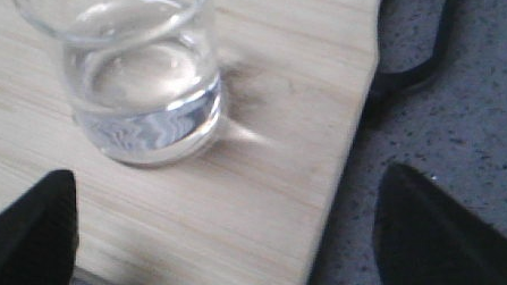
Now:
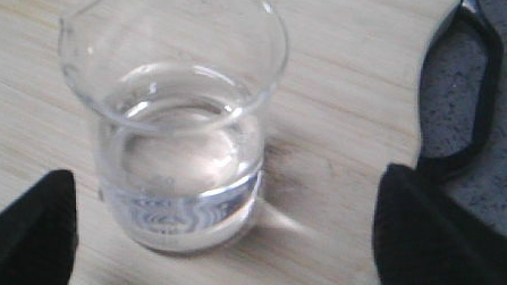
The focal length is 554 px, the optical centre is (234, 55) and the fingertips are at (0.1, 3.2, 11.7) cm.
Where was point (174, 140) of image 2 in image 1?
[129, 59]
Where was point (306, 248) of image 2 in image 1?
[267, 155]
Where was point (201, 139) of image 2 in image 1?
[154, 56]
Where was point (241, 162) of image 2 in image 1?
[194, 77]
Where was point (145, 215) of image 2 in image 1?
[112, 130]
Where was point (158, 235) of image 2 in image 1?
[126, 149]
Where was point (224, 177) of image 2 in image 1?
[179, 91]
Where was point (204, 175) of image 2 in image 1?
[161, 89]
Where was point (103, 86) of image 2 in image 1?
[63, 21]
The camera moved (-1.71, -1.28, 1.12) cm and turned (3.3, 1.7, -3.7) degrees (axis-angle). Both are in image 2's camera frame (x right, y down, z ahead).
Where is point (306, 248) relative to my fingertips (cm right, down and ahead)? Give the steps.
Match in image 1: (267, 155)
Lens distortion: small
Corrected for the turn = (267, 155) rotated by (-3.3, -1.7, 3.7) degrees = (243, 190)
Parallax in x = 243 - 306 = -63 px
Pixels from centre = 243 - 234 = 9 px
Depth = (focal length * move right - pixels from centre * move ahead) / parallax = (554 * (-1.71) - 9 * 1.12) / (-63) = (-947.34 - 10.08) / (-63) = -957.42 / (-63) = 15.2 cm
Right of the camera = (x - centre x) * depth / focal length = (306 - 234) * 15.2 / 554 = 2.0 cm
Down from the camera = (y - centre y) * depth / focal length = (248 - 55) * 15.2 / 554 = 5.3 cm
From the fingertips = (right, down, depth) - fingertips = (2.0, 5.3, 15.2) - (0.1, 3.2, 11.7) = (1.9, 2.1, 3.5) cm
Between the fingers? no
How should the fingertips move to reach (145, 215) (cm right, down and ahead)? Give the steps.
Match in image 1: (112, 130)
Lens distortion: small
Corrected for the turn = (112, 130) rotated by (-3.3, -1.7, 3.7) degrees = (88, 155)
Parallax in y = 155 - 215 = -60 px
Pixels from centre = 155 - 55 = 100 px
Depth = (focal length * move down - pixels from centre * move ahead) / parallax = (554 * (-1.28) - 100 * 1.12) / (-60) = (-709.12 - 112) / (-60) = -821.12 / (-60) = 13.7 cm
Right of the camera = (x - centre x) * depth / focal length = (145 - 234) * 13.7 / 554 = -2.2 cm
Down from the camera = (y - centre y) * depth / focal length = (215 - 55) * 13.7 / 554 = 4.0 cm
From the fingertips = (right, down, depth) - fingertips = (-2.2, 4.0, 13.7) - (0.1, 3.2, 11.7) = (-2.3, 0.8, 2.0) cm
Between the fingers? no
